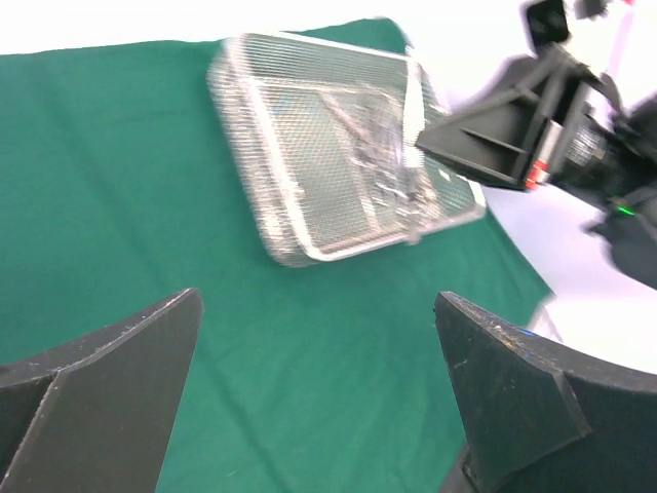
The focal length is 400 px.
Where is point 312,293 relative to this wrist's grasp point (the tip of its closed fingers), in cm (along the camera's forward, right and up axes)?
(29.2, -0.7, -2.9)

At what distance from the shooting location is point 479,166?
284mm

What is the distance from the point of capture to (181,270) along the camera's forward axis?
36.0cm

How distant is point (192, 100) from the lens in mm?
414

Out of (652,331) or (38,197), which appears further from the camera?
(652,331)

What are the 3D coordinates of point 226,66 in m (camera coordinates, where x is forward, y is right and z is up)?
(0.393, -0.092, 0.180)

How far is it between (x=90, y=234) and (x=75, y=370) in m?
0.286

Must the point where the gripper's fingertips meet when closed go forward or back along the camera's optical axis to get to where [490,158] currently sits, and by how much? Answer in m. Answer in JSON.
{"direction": "forward", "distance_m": 0.143}

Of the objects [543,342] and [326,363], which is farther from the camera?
[326,363]

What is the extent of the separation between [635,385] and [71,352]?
4.14 inches

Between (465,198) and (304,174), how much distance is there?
0.281m

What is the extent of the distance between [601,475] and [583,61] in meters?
0.307

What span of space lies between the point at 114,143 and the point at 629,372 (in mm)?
386

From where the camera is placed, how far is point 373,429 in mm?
441

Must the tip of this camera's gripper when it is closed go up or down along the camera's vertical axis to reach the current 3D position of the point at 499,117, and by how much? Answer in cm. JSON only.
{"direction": "up", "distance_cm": 11.3}

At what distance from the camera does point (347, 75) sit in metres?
0.560

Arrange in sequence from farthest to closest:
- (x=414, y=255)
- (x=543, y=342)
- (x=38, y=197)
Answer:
(x=414, y=255), (x=38, y=197), (x=543, y=342)

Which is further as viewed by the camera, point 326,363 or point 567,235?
point 567,235

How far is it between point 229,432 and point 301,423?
75 mm

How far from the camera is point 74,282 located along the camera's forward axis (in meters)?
0.306

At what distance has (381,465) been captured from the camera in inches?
17.09

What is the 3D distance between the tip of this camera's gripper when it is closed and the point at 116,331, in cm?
7.0

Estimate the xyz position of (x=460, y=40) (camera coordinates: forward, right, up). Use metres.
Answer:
(0.653, 0.229, 0.343)

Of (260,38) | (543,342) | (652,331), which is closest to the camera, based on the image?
(543,342)

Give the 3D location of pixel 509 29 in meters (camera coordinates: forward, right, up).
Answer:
(0.606, 0.288, 0.336)

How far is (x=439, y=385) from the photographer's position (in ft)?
1.722

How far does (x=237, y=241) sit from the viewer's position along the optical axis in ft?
1.321
